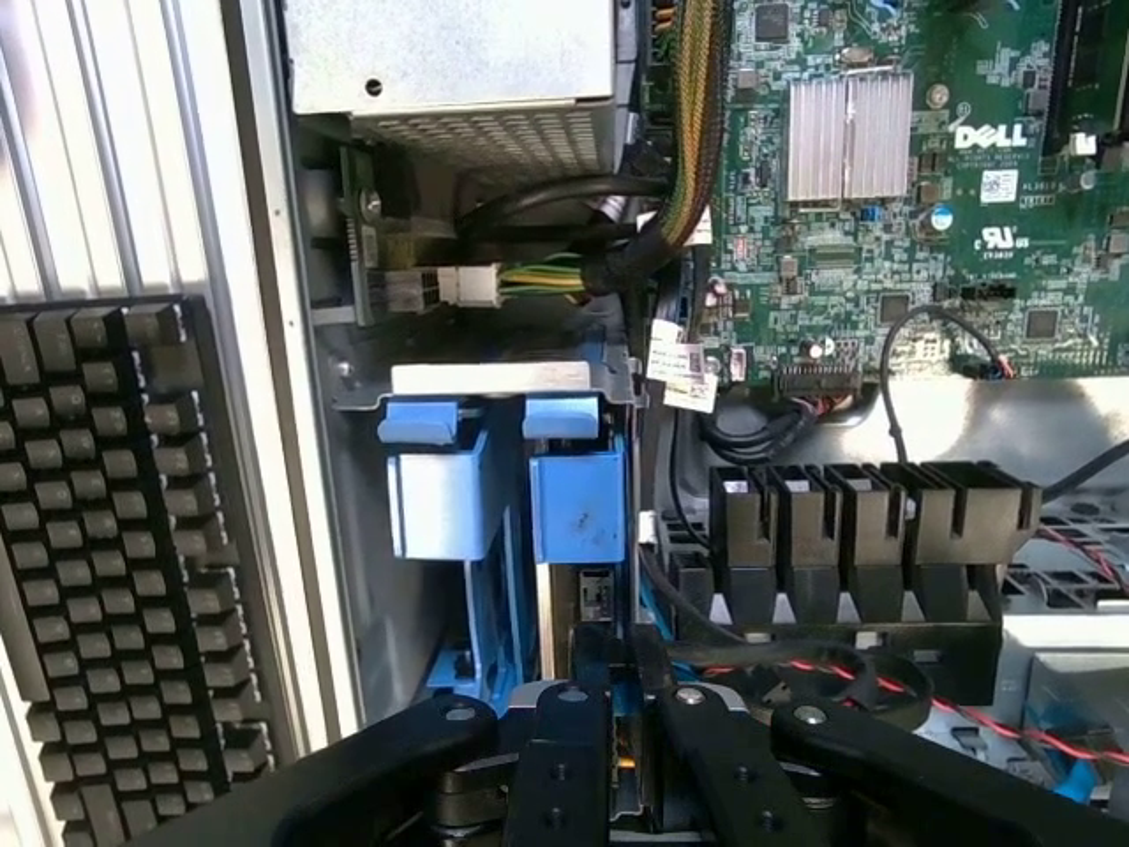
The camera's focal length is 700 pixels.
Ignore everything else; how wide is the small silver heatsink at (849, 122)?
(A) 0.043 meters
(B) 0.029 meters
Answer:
(A) 0.043 meters
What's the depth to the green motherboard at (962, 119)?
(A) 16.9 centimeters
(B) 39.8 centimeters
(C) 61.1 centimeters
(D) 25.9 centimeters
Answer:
(D) 25.9 centimeters
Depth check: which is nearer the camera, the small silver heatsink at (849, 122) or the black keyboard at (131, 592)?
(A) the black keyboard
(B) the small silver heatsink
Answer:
(B) the small silver heatsink
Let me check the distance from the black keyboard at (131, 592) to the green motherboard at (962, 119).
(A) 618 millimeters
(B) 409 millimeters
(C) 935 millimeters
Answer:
(B) 409 millimeters
